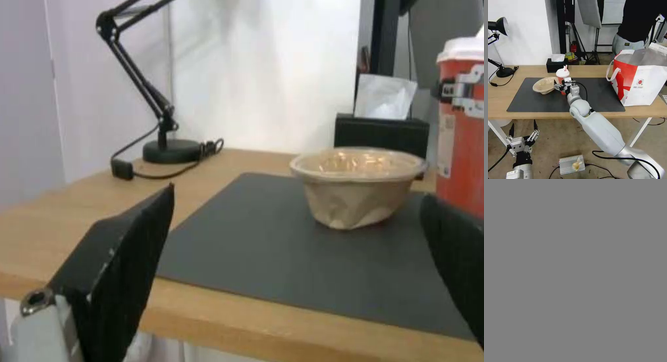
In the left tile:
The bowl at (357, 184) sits 40.0 cm from the camera.
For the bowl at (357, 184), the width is 15.7 cm.
